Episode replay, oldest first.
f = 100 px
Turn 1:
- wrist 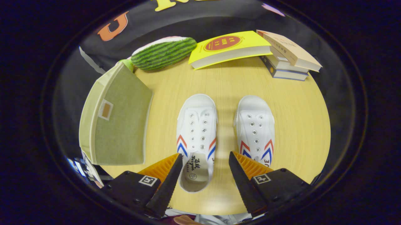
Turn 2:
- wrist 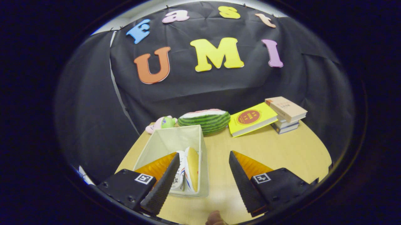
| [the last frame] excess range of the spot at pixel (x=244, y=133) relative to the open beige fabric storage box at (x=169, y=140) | 8.5 centimeters |
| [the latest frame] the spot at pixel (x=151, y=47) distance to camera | 55.2 centimeters |
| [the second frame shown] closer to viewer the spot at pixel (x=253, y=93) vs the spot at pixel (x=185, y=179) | The spot at pixel (x=185, y=179) |
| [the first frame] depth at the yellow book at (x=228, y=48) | 22.1 centimeters |
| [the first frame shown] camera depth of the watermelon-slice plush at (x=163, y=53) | 26.6 centimeters |
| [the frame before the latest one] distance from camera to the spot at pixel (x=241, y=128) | 17.2 centimeters |
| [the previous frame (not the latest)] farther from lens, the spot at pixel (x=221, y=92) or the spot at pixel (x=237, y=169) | The spot at pixel (x=221, y=92) |
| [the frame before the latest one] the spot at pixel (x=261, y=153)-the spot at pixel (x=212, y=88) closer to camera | The spot at pixel (x=261, y=153) |
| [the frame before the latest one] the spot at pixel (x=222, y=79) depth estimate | 28.1 centimeters |
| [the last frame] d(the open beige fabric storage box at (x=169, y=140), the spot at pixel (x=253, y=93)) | 68.4 centimeters |
